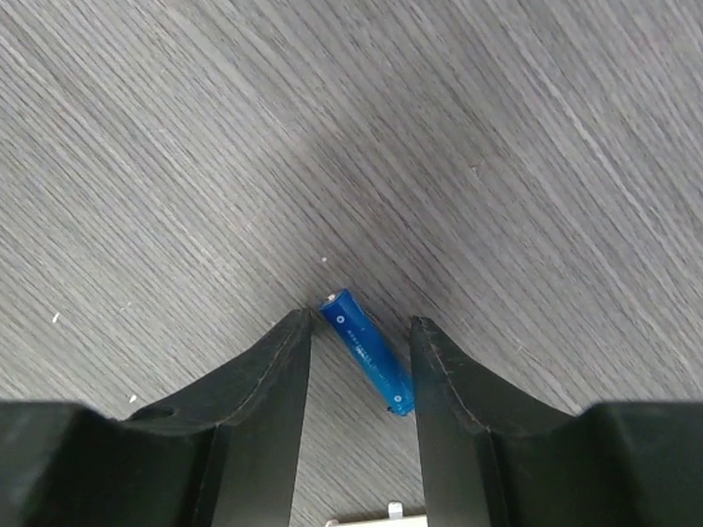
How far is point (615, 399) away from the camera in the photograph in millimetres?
162

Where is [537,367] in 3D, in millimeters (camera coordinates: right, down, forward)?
(59, 33, 155)

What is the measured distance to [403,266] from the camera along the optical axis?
0.15m

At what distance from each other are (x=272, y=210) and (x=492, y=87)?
7.0 cm

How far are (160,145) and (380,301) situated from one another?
77 mm

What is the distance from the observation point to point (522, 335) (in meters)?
0.15

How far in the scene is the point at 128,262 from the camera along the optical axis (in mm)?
148

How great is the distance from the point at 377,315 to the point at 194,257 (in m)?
0.06

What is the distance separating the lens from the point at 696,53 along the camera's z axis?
12.9 cm

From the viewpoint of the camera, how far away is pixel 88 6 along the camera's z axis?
0.13 metres

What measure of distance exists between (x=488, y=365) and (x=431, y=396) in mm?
65

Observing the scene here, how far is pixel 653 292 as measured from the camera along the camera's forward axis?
147 millimetres

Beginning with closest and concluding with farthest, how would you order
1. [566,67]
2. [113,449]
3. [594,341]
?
[113,449] → [566,67] → [594,341]

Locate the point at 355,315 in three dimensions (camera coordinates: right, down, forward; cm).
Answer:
(0.1, 1.5, 14.6)

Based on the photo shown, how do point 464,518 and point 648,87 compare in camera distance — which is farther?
point 648,87

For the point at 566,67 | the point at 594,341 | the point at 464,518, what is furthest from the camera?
the point at 594,341

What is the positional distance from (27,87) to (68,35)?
0.061ft

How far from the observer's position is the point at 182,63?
0.13 m

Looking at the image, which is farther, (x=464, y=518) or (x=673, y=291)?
(x=673, y=291)

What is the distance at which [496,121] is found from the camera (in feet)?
0.44

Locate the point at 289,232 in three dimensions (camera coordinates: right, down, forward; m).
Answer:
(-0.018, -0.009, 0.145)

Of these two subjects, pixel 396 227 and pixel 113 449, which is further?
pixel 396 227

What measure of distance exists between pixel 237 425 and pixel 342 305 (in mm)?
82
